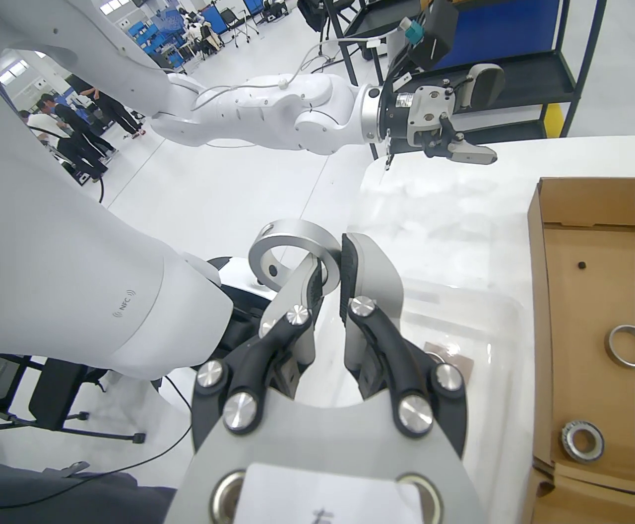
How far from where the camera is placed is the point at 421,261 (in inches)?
14.57

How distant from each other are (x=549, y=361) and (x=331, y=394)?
0.845ft

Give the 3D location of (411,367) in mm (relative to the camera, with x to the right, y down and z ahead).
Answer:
(22, 36, 65)

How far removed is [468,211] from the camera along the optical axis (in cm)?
38.6

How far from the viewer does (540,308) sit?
26.5 centimetres

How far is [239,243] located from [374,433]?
5.184ft

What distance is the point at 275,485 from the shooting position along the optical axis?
0.044 meters

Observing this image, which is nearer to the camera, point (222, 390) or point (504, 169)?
point (222, 390)

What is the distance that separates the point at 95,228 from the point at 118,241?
0.103ft

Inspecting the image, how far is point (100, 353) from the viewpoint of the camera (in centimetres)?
31.7

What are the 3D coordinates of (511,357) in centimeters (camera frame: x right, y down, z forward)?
(21.3, 13.7, 27.0)

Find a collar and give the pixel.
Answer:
[293,230]

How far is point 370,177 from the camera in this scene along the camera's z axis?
0.496m

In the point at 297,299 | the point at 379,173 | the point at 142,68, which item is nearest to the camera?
the point at 297,299

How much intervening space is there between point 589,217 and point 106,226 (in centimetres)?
65.0

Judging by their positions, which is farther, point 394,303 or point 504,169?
point 504,169

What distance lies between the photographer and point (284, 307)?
0.091 m

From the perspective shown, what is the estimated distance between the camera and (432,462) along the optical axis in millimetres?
49
